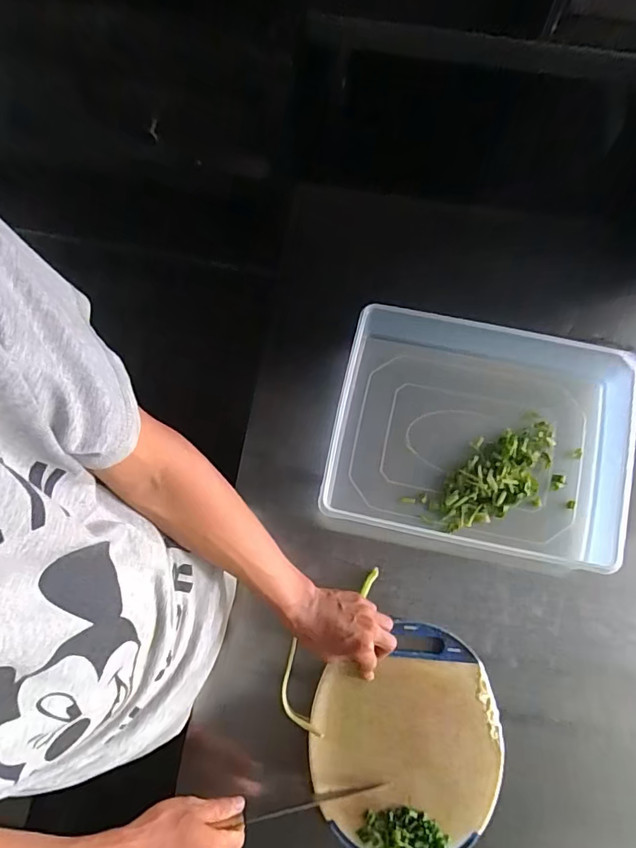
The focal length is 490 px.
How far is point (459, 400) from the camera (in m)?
0.601
